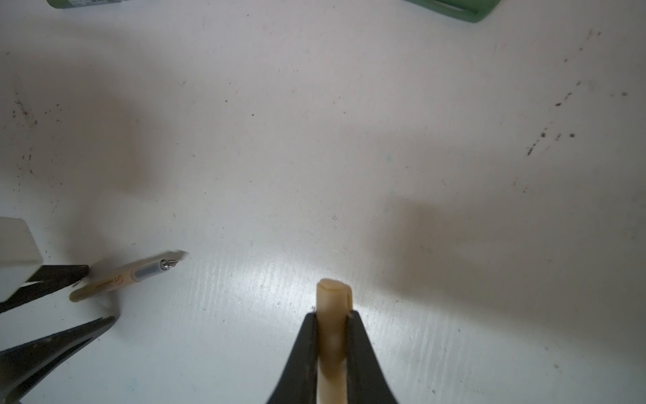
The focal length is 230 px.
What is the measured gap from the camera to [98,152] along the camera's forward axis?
197 mm

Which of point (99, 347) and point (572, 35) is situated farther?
point (99, 347)

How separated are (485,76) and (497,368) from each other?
0.152 metres

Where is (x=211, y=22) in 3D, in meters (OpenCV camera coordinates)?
(-0.090, -0.122, 0.170)

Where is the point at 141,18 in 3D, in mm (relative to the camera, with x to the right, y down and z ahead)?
(-156, -137, 186)

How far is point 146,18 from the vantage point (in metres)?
0.185

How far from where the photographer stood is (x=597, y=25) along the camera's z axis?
115 mm

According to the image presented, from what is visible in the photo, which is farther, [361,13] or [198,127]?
[198,127]

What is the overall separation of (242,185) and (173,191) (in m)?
0.062

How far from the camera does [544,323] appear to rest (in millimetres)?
120

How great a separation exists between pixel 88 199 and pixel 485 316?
0.317 meters

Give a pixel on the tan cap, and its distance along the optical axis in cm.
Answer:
[332,294], 9.1 cm

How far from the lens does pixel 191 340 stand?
17.4 centimetres

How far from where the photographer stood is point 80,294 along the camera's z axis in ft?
0.634

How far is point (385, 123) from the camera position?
0.456 ft

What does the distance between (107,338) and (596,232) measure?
1.155 ft

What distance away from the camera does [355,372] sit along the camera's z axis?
64 mm

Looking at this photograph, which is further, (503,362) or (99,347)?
(99,347)
